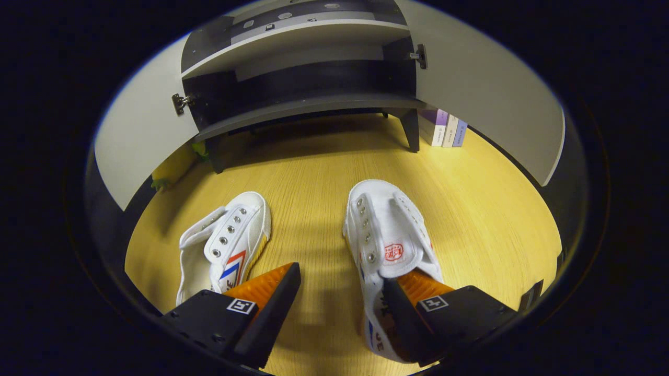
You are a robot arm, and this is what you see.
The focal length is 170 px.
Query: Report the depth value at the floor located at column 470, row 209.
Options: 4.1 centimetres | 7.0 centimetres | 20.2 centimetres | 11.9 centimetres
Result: 20.2 centimetres
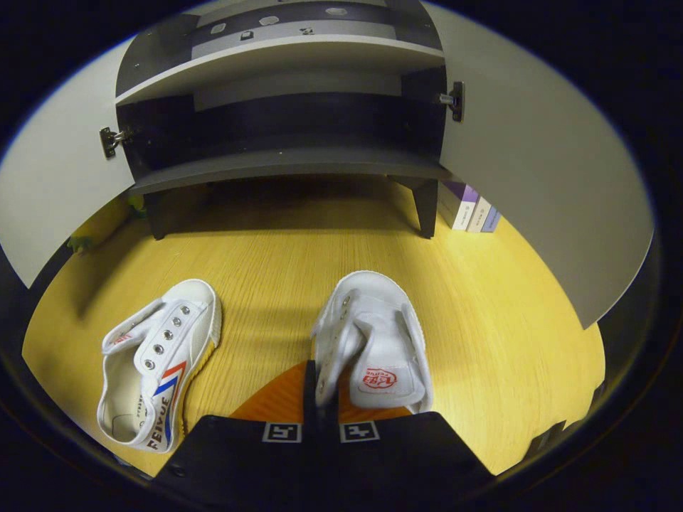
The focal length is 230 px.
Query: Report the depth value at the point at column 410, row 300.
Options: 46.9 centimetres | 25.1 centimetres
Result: 25.1 centimetres
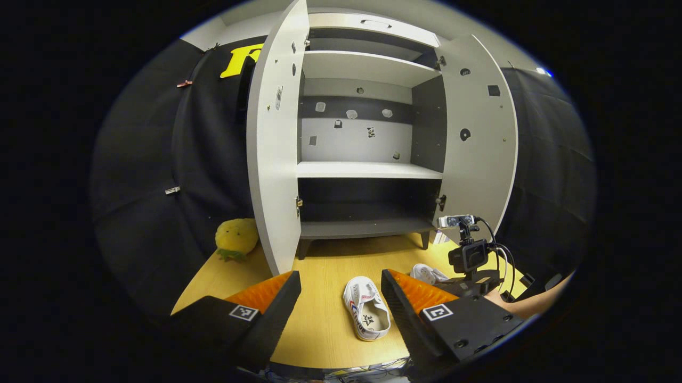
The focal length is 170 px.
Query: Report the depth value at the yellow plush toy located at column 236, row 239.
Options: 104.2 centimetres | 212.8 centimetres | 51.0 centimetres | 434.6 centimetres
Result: 51.0 centimetres
